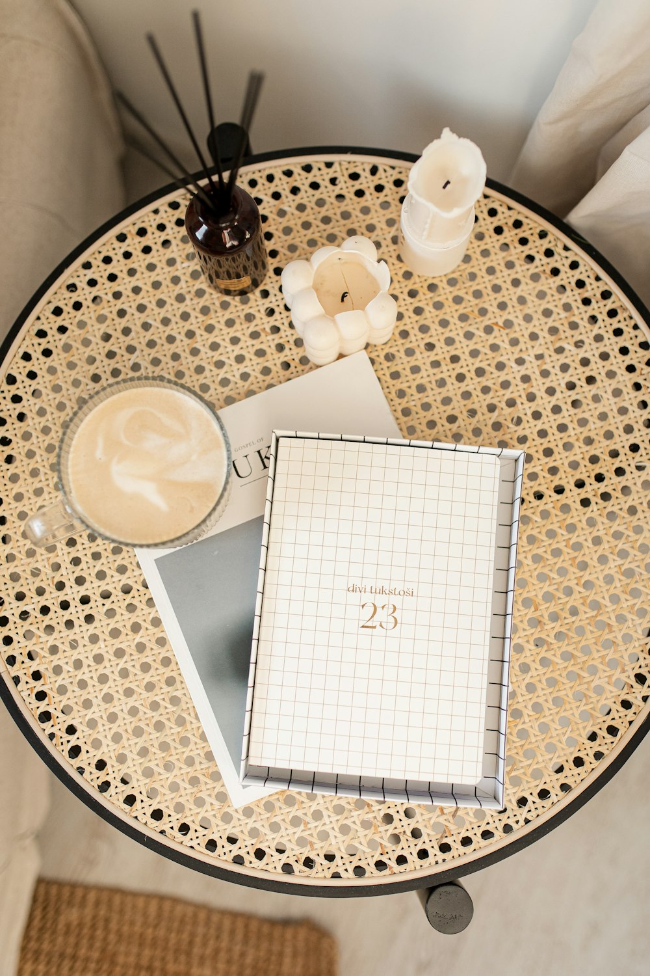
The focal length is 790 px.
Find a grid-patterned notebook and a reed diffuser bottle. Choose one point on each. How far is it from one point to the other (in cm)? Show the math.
Grid-patterned notebook: pixel (376, 611), depth ≈ 51.3 cm
Reed diffuser bottle: pixel (220, 192), depth ≈ 47.5 cm
Offset across the image ≈ 27.4 cm
Depth offset = 51.3 - 47.5 = 3.8 cm
Total distance = sqrt(offset across the image^2 + depth offset^2) = sqrt(27.4^2 + 3.8^2) = 27.7 cm
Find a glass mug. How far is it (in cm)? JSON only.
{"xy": [138, 468], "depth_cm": 50.3}
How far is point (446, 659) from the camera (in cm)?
51.0
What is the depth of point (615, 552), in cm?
55.9
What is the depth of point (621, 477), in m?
0.564
